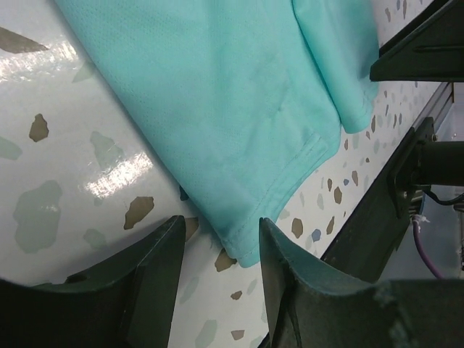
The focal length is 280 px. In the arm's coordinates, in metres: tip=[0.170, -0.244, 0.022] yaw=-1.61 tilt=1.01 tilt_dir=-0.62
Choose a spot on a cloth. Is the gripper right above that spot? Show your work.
Cloth: pixel (241, 90)
Going straight down, the gripper lands at: (210, 220)
Offset right in the image ≈ 0.021 m
Offset up in the image ≈ 0.073 m
Image right, in the arm's axes = (cos(yaw), sin(yaw)) = (cos(-1.61), sin(-1.61)) = (-0.039, -0.999)
Image up, in the arm's axes = (-sin(yaw), cos(yaw)) = (0.999, -0.039)
Move = offset right * image right + offset up * image up = 0.021 * (-0.039, -0.999) + 0.073 * (0.999, -0.039) = (0.072, -0.024) m
New position = tip + move = (0.170, -0.244) + (0.072, -0.024) = (0.242, -0.268) m
Length of the move = sqrt(0.072^2 + (-0.024)^2) = 0.076 m
Lined up (within 0.02 m)? 0.076 >= 0.02, so no
